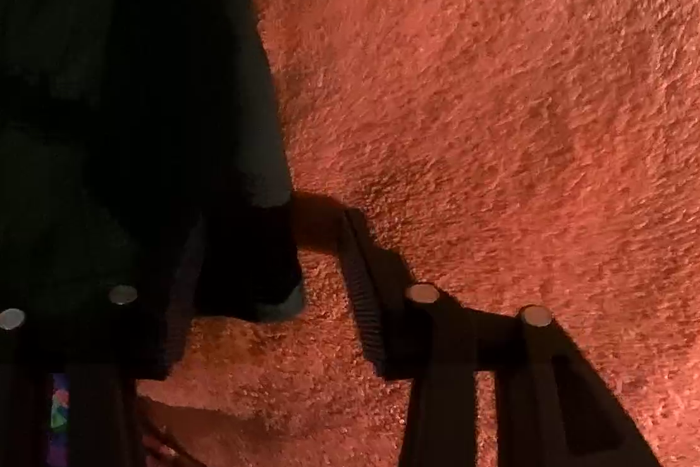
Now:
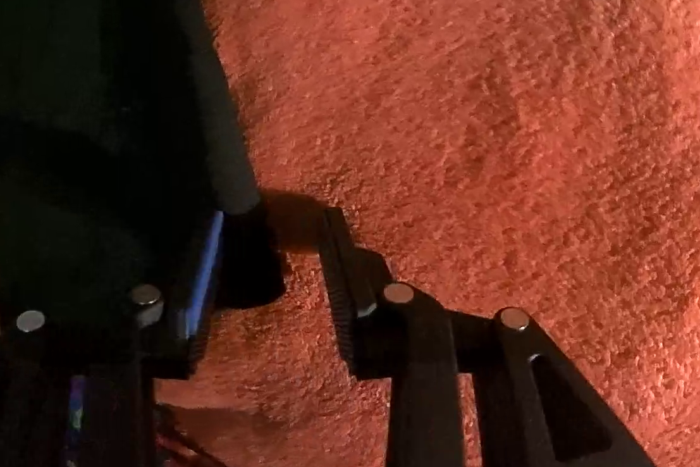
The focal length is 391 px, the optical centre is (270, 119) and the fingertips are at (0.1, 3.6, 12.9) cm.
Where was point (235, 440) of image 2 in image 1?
[222, 443]
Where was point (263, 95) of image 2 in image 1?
[310, 90]
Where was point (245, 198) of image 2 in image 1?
[275, 194]
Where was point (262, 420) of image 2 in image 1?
[257, 426]
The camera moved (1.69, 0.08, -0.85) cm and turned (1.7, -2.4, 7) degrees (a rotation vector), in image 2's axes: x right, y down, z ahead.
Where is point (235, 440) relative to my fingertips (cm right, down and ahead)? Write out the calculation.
In image 1: (222, 443)
Lens distortion: too large to triangulate
Depth ≈ 12.2 cm
Right of the camera ≈ -1.5 cm
Down from the camera ≈ 13.5 cm
From the fingertips = (right, down, depth) - fingertips = (-1.5, 13.5, 12.2) - (0.1, 3.6, 12.9) = (-1.6, 9.9, -0.7) cm
Is that point where the fingertips would close? no
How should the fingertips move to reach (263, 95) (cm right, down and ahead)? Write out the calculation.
In image 1: (310, 90)
Lens distortion: small
With the camera's turn undone = (310, 90) rotated by (-1.7, 2.4, -7) degrees = (323, 96)
Disparity in x = 323 - 263 = 60 px
Pixels from centre = 323 - 270 = 53 px
Depth = (focal length · move right - pixels from centre · move ahead) / disparity = (391 · 1.69 - 53 · (-0.85)) / 60 = (660.79 - (-45.05)) / 60 = 705.84 / 60 = 11.8 cm
Right of the camera = (x - centre x) · depth / focal length = (263 - 270) · 11.8 / 391 = -0.2 cm
Down from the camera = (y - centre y) · depth / focal length = (95 - 119) · 11.8 / 391 = -0.7 cm
From the fingertips = (right, down, depth) - fingertips = (-0.2, -0.7, 11.8) - (0.1, 3.6, 12.9) = (-0.3, -4.3, -1.1) cm
Is that point where the fingertips would close? no
